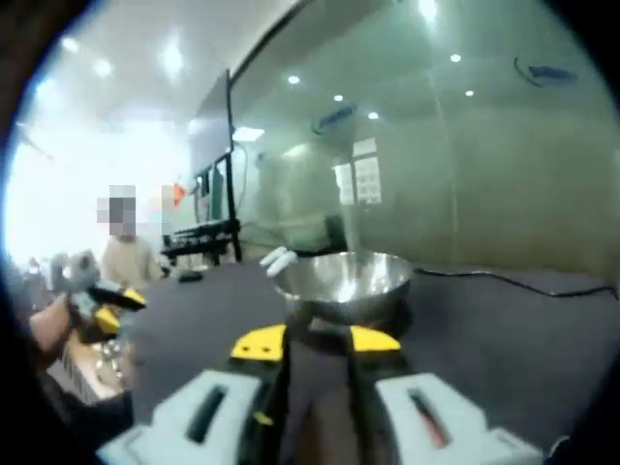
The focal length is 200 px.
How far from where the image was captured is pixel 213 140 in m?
0.723

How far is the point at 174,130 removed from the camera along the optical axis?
2368mm

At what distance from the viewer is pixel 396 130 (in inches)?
20.84

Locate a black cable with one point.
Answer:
(522, 285)

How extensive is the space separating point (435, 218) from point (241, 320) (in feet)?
1.765

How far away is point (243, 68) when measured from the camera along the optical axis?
1.244 m

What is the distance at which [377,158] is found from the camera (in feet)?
1.996

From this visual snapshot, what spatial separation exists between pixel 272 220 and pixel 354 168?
64.5 centimetres

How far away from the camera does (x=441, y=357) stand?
181 mm

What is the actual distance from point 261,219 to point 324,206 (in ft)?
1.966

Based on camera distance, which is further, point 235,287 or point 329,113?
point 329,113

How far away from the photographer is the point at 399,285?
0.218 meters

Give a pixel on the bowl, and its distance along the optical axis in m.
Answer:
(344, 281), 0.354 m

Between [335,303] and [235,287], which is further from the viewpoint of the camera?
[235,287]

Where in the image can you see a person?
(121, 260)

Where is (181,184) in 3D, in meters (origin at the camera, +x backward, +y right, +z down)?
(-3.000, -2.494, -0.916)

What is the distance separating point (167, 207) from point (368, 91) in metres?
3.705

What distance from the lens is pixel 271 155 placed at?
105.9 cm

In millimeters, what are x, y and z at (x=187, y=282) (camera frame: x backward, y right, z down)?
(-555, -433, 156)

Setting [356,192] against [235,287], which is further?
[356,192]
